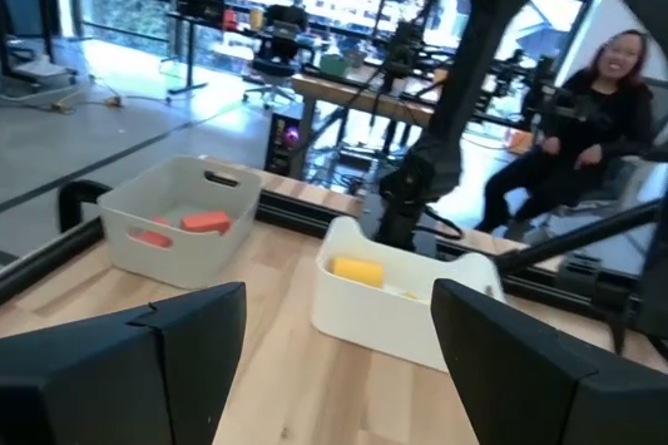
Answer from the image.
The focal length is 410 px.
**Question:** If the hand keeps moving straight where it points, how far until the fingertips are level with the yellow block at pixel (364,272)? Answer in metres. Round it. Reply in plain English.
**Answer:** Ignoring sideways offset, the yellow block at pixel (364,272) is ahead of the fingertips along the gripper's pointing direction by 0.38 m.

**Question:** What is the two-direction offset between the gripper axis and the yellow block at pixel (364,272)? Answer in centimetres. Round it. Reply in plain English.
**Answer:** The sideways and vertical offset from the gripper's axis to the yellow block at pixel (364,272) is 7 cm right and 18 cm down.

